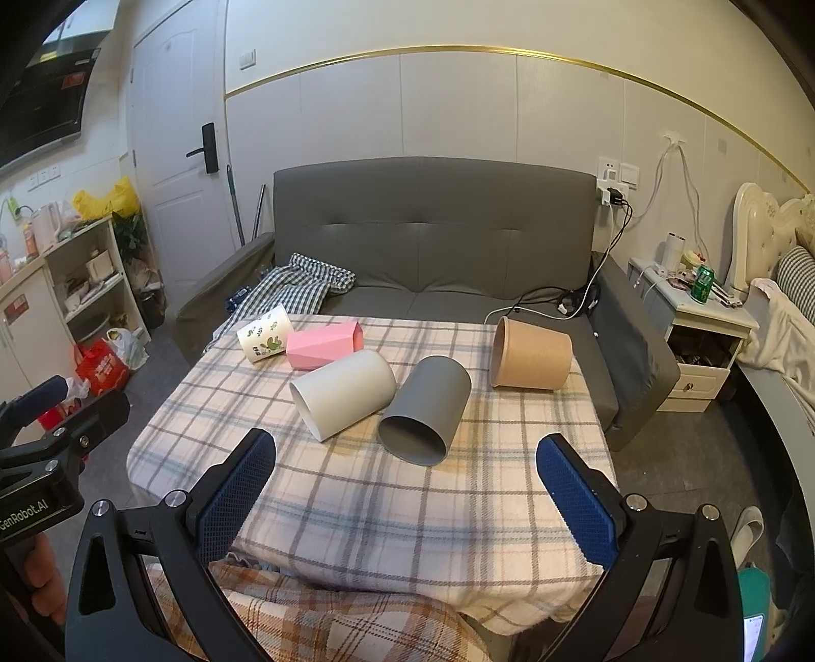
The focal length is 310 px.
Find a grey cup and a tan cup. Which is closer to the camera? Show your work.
Grey cup: pixel (434, 403), depth ≈ 28.2 cm
Tan cup: pixel (530, 357), depth ≈ 33.9 cm
Comparison: 28.2 < 33.9
Closer to the camera: grey cup
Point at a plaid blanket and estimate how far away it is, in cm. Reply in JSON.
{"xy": [471, 531], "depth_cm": 23.6}
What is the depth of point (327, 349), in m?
0.388
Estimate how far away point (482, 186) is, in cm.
88.3
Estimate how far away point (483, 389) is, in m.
0.388
